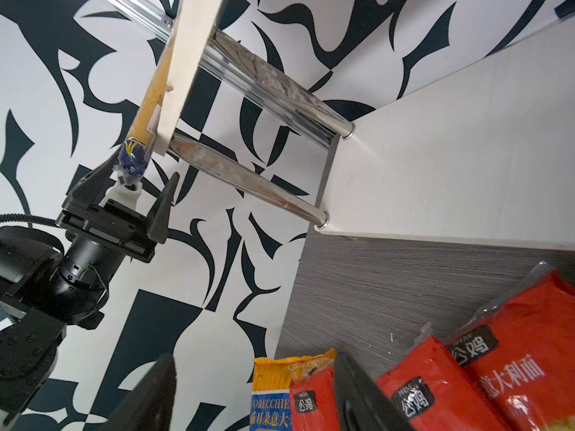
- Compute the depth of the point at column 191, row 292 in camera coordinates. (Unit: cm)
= 52.3
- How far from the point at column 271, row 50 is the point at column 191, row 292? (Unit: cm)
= 48.8
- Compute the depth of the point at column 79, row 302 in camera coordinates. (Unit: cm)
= 26.3
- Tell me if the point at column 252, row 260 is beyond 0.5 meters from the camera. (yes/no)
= yes
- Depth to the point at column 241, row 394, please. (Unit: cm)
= 56.5
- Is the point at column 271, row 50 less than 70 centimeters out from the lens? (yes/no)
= yes
